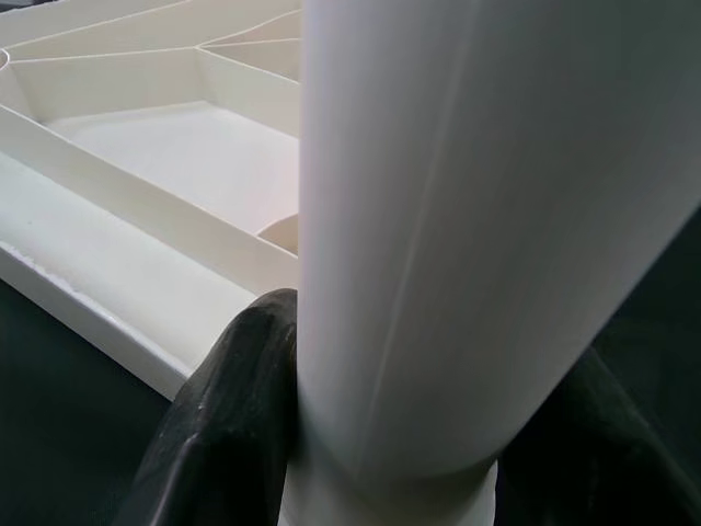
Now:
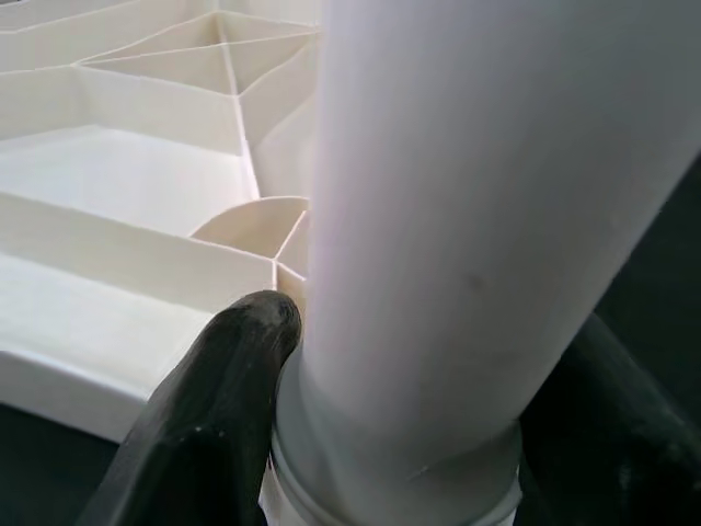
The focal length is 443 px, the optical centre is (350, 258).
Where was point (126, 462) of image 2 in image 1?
on the gripper
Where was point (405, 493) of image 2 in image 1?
out of view
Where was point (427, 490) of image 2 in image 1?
out of view
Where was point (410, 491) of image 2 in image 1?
out of view
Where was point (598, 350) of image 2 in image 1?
on the gripper
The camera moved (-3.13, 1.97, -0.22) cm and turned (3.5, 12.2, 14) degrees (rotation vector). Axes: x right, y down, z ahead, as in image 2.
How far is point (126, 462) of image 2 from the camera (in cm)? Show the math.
Match in image 1: it moves with the camera, so can't triangulate
Depth: about 5.6 cm
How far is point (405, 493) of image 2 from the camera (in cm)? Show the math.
Match in image 1: out of view, so can't triangulate
Depth: about 6.2 cm
